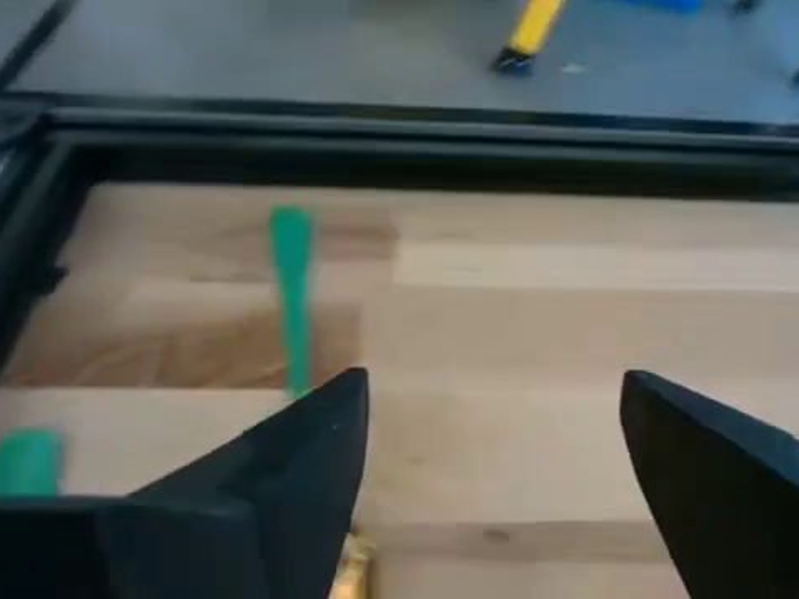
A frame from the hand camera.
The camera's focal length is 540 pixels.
Are my finger tips less than 22 cm off from the slim green utensil at (290, 218)?
(A) No
(B) Yes
(B)
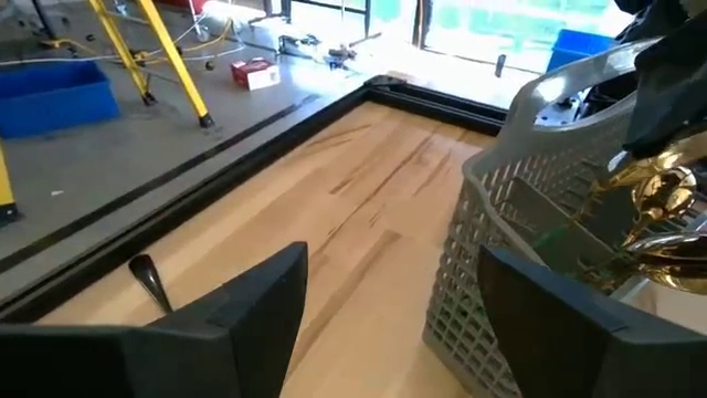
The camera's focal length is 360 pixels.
Are my finger tips less than 20 cm off from the black utensil at (144, 269)?
(A) Yes
(B) No
(B)
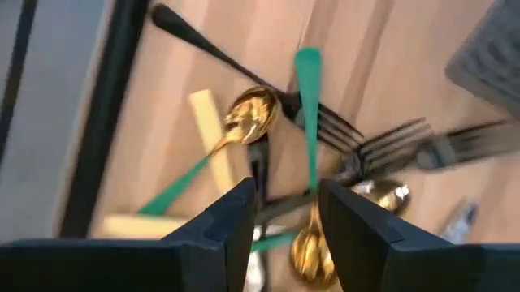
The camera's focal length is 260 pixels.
Are my finger tips less than 40 cm off from the green handle at (156, 208)?
(A) Yes
(B) No
(A)
